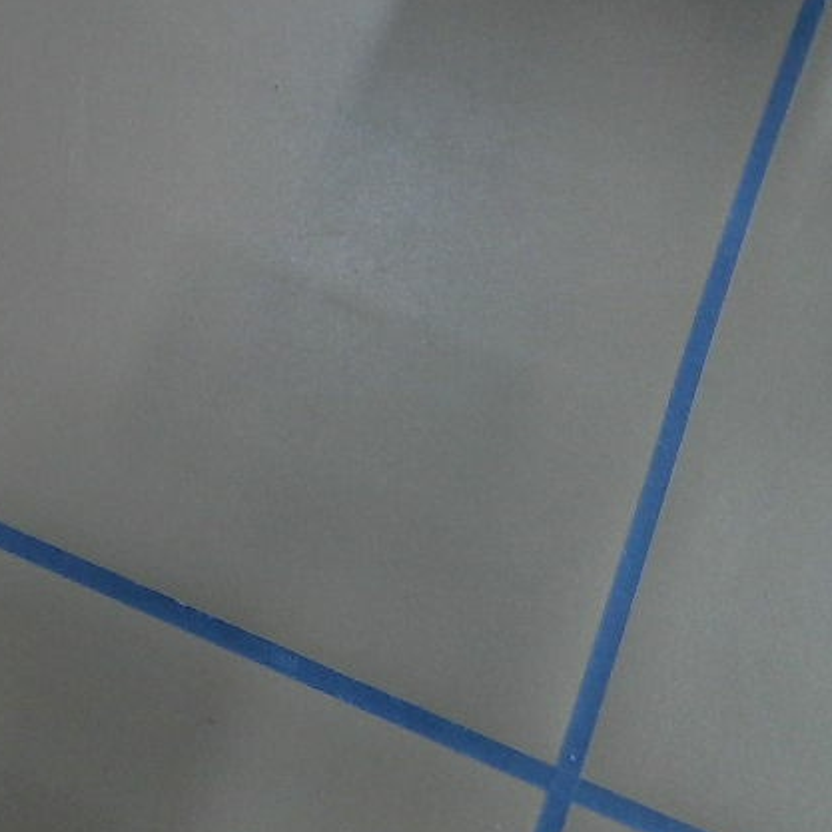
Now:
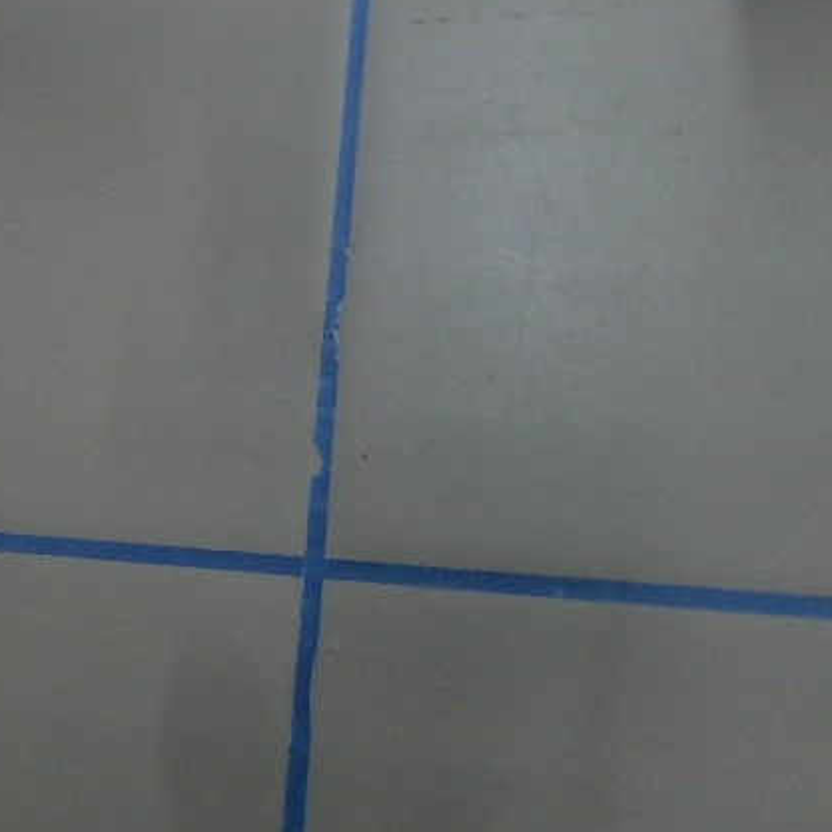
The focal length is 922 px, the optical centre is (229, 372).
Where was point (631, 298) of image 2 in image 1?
[142, 238]
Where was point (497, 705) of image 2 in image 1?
out of view
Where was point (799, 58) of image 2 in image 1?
[430, 61]
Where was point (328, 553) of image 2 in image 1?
out of view
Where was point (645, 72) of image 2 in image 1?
[279, 13]
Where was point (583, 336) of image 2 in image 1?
[76, 258]
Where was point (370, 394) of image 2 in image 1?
out of view
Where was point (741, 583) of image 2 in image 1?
[94, 555]
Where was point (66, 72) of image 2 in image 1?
out of view
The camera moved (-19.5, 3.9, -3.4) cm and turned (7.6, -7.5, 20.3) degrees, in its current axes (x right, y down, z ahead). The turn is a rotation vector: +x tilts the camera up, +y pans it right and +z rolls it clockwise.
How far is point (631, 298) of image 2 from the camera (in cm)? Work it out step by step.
Same point in image 1: (142, 238)
Lens distortion: small
With the camera's turn undone = (142, 238) rotated by (-7.6, 7.5, -20.3) degrees = (242, 376)
Parallax in x = 242 - 631 = -389 px
Pixels from centre = 242 - 229 = 13 px
Depth = (focal length × move right - pixels from centre × move ahead) / parallax = (922 × (-19.5) - 13 × (-3.4)) / (-389) = (-17979 - (-44.2)) / (-389) = -17934.8 / (-389) = 46.1 cm
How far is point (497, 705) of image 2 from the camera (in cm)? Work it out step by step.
Same point in image 1: out of view, so can't triangulate
Estimated depth ≈ 41.0 cm
